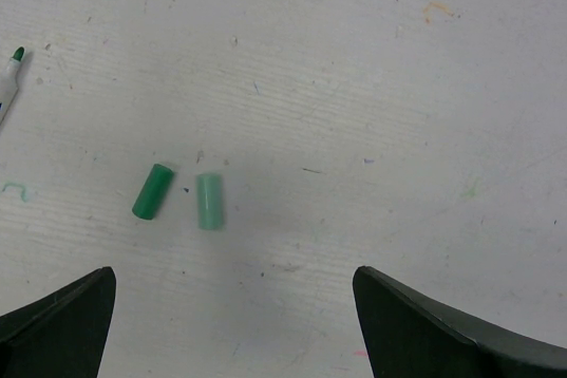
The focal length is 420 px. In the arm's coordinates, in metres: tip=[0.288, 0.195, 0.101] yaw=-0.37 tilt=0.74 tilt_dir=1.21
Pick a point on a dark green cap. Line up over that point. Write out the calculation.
Dark green cap: pixel (152, 193)
Where the gripper would land: (236, 217)
Error right in the picture ~ -0.045 m
Error up in the picture ~ 0.015 m
Picture right, in the arm's axes = (cos(yaw), sin(yaw)) = (cos(-0.37), sin(-0.37)) = (0.932, -0.362)
Picture up, in the arm's axes = (-sin(yaw), cos(yaw)) = (0.362, 0.932)
Move = error right * picture right + error up * picture up = -0.045 * (0.932, -0.362) + 0.015 * (0.362, 0.932) = (-0.037, 0.030) m
New position = tip + move = (0.288, 0.195) + (-0.037, 0.030) = (0.251, 0.225) m
Length of the move = sqrt((-0.037)**2 + 0.030**2) = 0.048 m
Already lined up (within 0.02 m)? 0.048 >= 0.02, so no
